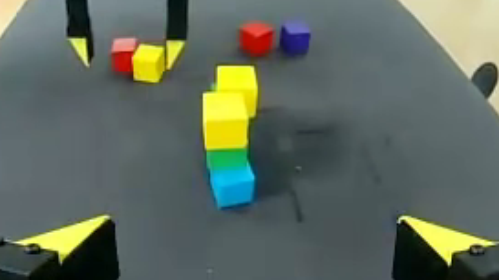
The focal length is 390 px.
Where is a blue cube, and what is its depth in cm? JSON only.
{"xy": [231, 183], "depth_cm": 29.2}
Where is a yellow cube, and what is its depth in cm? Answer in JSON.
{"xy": [223, 108], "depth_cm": 27.1}
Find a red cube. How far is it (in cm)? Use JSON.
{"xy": [254, 35], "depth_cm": 48.0}
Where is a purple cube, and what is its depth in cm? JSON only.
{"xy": [297, 35], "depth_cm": 49.4}
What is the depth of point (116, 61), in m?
0.428
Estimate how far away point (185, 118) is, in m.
0.388
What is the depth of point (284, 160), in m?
0.358
